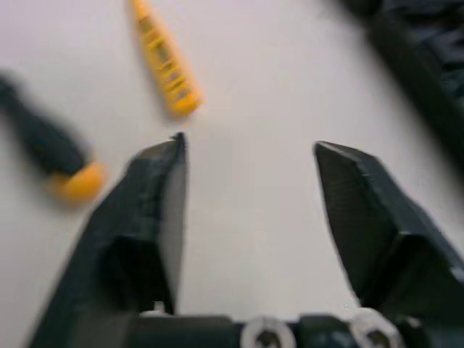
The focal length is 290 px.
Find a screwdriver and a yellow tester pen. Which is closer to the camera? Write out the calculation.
Screwdriver: pixel (76, 177), depth ≈ 13.8 cm
Yellow tester pen: pixel (170, 70), depth ≈ 18.3 cm
Depths: 13.8 < 18.3
Closer: screwdriver
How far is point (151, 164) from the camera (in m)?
0.070
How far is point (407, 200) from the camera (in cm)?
6.3
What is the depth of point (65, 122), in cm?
15.5
